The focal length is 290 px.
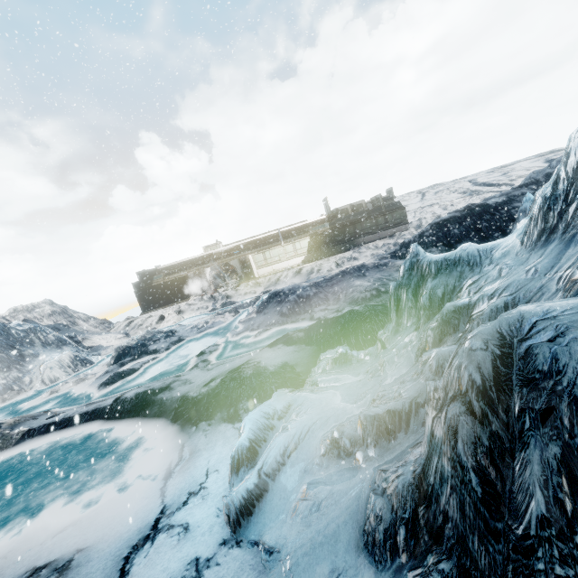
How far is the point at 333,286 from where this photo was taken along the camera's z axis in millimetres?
17375

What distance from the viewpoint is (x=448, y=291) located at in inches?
207

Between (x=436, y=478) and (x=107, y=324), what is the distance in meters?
34.3

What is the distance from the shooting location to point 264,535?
4.45m

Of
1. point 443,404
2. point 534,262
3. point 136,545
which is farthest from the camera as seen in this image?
point 136,545

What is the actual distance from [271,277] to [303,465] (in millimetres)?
26575

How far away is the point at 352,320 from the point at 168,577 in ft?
26.6

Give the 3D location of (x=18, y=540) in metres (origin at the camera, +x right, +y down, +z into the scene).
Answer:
(-5.96, 5.54, 6.37)

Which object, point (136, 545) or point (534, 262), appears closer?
point (534, 262)

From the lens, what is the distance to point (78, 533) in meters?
6.02

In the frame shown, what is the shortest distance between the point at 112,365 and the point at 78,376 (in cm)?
233

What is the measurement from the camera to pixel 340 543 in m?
3.58

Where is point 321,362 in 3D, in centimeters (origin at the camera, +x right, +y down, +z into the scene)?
(98, 220, 863)

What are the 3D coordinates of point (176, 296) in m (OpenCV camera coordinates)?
(-13.08, 0.89, 33.62)

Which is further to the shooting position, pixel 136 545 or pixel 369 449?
pixel 136 545

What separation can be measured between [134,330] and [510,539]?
30553 millimetres

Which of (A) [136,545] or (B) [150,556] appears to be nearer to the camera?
(B) [150,556]

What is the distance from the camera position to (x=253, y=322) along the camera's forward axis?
17453 millimetres

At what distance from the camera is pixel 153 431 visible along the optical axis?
362 inches

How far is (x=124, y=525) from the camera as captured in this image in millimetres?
5840

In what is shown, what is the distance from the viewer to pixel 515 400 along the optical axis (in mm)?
1991

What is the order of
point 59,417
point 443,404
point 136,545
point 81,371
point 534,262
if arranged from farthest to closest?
point 81,371
point 59,417
point 136,545
point 534,262
point 443,404

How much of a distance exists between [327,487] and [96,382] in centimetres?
1613
